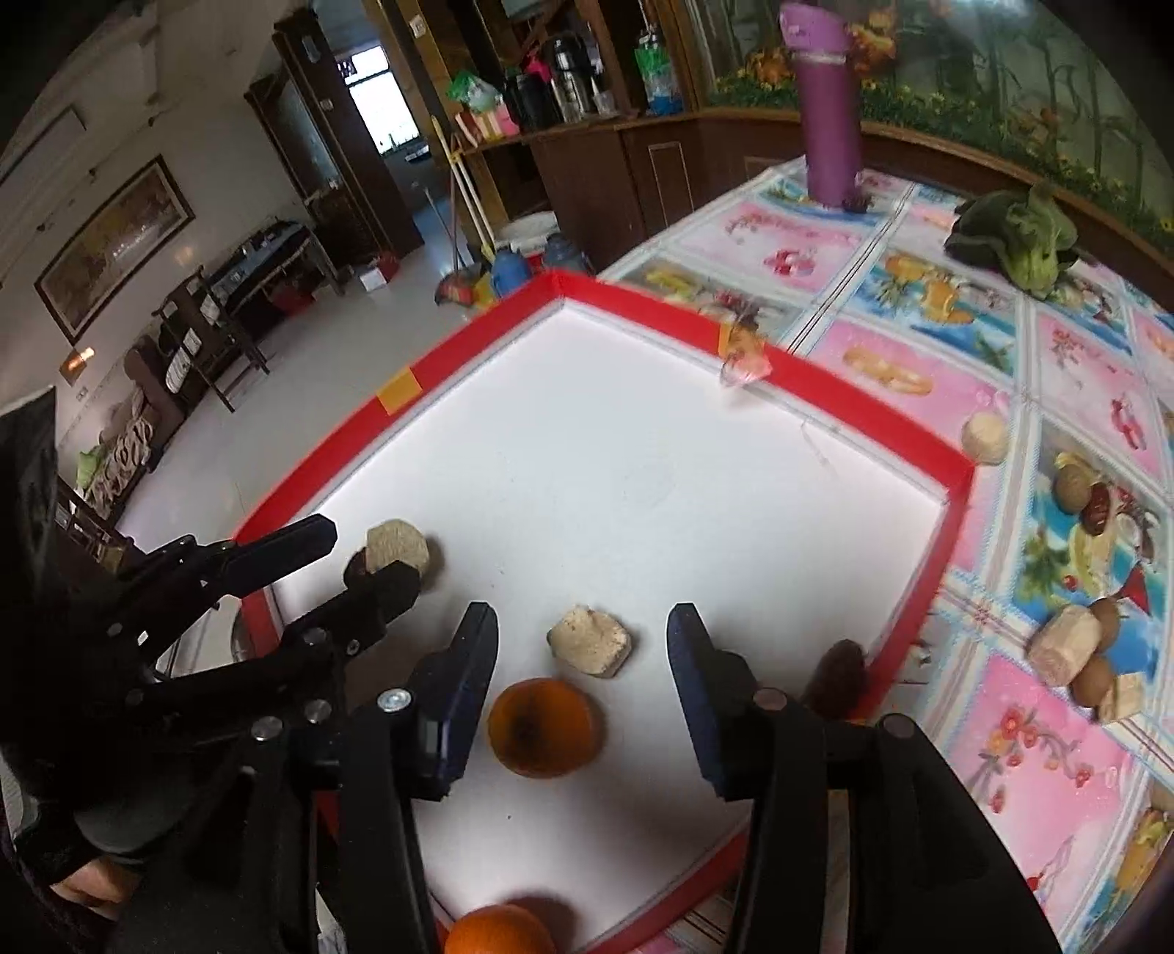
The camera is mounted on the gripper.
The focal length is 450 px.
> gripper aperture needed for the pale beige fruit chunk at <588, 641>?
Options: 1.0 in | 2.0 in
1.0 in
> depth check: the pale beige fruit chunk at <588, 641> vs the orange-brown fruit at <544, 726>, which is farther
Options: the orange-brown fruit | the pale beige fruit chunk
the pale beige fruit chunk
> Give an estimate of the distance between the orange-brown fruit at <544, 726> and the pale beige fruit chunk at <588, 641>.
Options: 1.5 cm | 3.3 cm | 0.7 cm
3.3 cm
